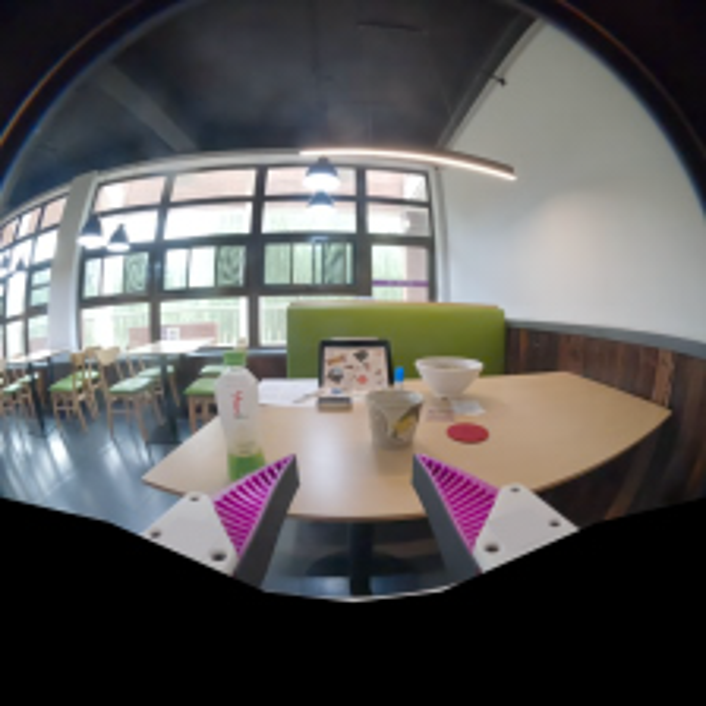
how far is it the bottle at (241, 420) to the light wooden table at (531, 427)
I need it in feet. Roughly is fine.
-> 2 feet
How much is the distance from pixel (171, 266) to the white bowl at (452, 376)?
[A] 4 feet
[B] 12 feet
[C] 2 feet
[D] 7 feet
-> [B] 12 feet
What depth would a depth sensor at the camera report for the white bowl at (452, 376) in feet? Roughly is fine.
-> 2 feet
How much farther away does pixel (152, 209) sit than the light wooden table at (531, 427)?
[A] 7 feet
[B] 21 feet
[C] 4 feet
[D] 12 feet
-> [A] 7 feet
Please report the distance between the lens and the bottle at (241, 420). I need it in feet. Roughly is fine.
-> 1 foot
